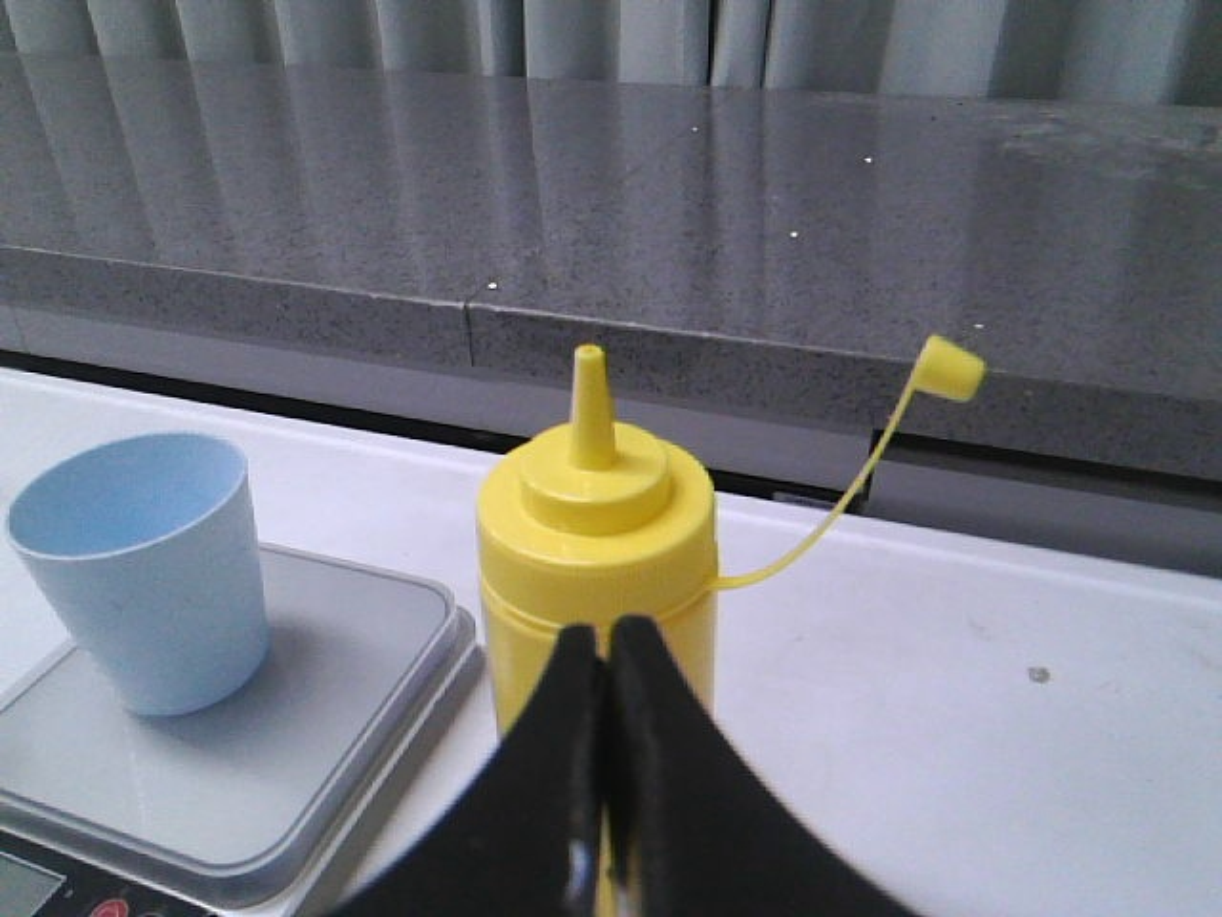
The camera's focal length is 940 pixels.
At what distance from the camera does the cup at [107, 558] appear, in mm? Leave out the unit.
293
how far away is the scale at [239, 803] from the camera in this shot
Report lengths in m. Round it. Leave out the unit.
0.32
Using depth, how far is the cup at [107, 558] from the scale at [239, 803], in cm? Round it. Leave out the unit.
9
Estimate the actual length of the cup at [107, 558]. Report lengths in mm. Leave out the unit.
99
